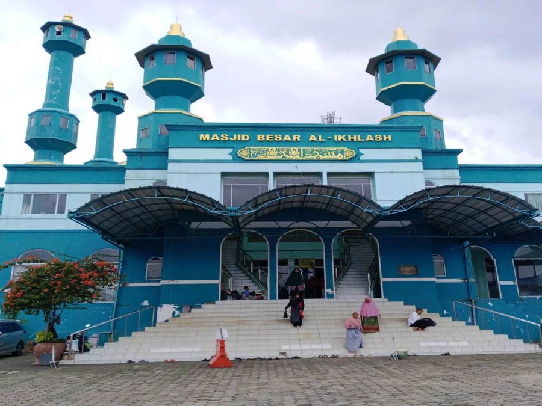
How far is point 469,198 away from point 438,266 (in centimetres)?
478

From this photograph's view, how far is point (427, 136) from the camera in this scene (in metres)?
24.9

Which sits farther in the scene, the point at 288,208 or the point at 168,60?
the point at 168,60

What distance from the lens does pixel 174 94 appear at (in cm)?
2641

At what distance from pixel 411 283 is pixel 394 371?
9196mm

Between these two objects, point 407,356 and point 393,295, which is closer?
point 407,356

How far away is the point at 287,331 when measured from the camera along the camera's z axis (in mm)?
15193

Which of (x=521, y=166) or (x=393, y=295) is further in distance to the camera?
(x=521, y=166)

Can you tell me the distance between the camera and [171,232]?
64.4 ft

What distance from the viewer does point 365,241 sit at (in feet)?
73.4

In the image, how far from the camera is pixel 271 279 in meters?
19.3

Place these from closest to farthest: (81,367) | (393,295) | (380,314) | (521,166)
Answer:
(81,367), (380,314), (393,295), (521,166)

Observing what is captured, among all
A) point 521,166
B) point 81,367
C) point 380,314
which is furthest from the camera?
point 521,166

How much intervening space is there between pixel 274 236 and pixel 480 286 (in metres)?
10.4

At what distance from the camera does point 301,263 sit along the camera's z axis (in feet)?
74.5

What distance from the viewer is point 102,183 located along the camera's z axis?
76.5 ft

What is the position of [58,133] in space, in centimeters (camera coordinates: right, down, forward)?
(-1185, -387, 2786)

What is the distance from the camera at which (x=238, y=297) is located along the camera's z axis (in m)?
19.2

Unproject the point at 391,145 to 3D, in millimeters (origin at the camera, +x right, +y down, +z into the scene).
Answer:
(5287, -2543, 21018)

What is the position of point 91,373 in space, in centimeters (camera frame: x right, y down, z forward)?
(-410, 392, 1138)

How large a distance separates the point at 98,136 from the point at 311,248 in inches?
777

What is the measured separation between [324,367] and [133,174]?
46.4ft

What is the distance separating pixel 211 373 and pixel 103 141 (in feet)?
92.0
